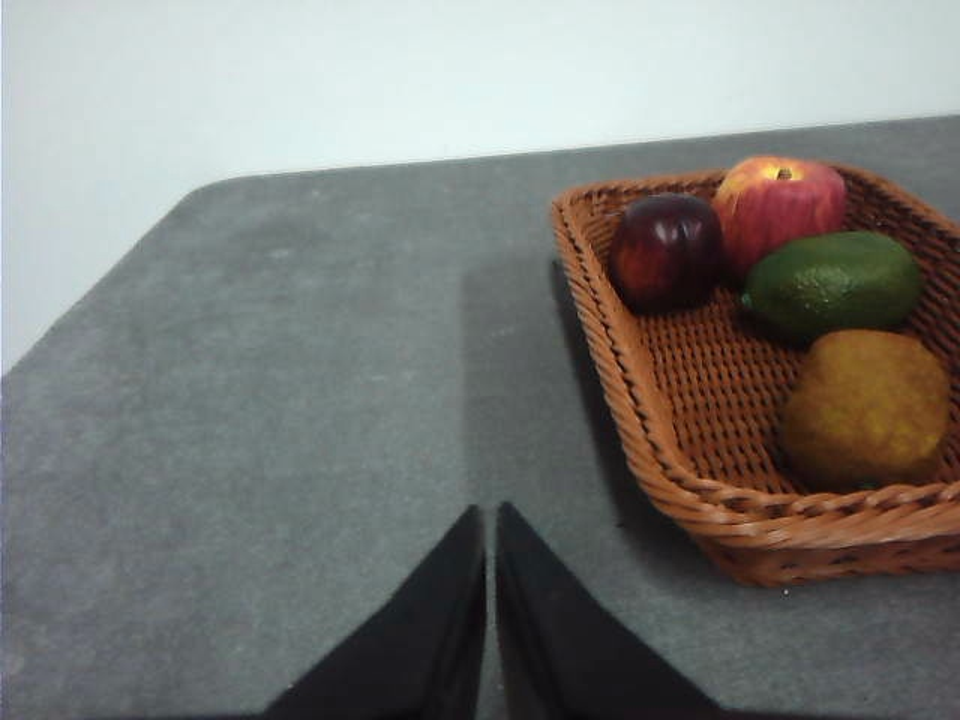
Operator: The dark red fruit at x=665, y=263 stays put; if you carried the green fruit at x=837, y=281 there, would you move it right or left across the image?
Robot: Left
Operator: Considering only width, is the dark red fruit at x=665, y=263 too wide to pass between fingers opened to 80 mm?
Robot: No
